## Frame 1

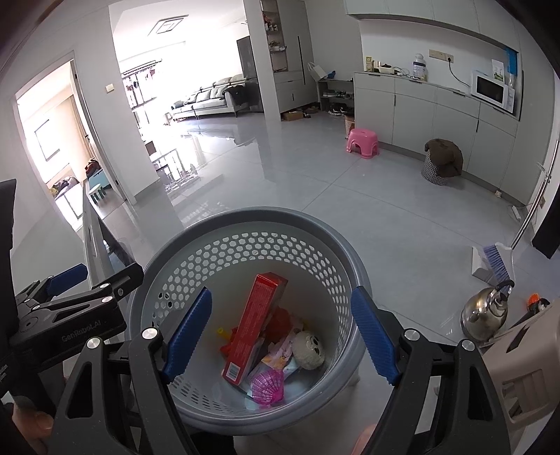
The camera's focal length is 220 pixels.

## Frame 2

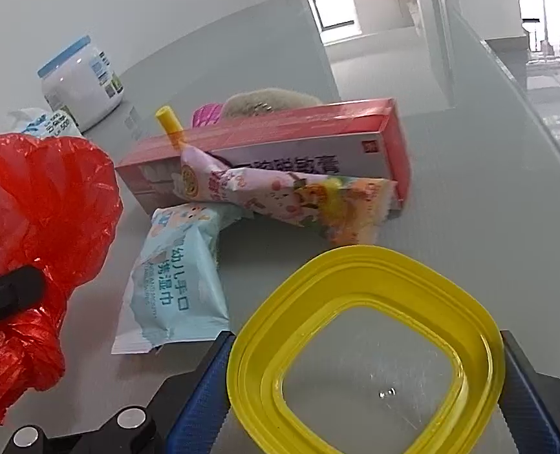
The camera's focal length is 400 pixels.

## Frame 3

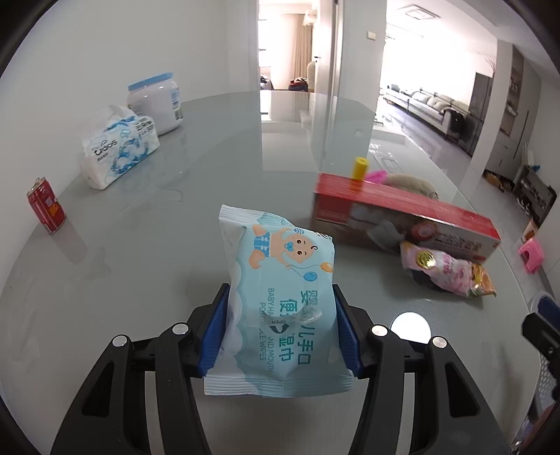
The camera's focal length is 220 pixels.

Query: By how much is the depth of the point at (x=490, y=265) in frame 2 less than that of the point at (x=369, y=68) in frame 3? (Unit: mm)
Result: 1295
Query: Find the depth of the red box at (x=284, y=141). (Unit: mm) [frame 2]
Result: 202
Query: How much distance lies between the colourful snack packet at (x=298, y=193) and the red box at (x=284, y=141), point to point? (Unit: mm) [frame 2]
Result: 30
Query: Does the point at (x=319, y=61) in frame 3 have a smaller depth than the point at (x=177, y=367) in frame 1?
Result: No
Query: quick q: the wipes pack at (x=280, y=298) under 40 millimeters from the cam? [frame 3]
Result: No
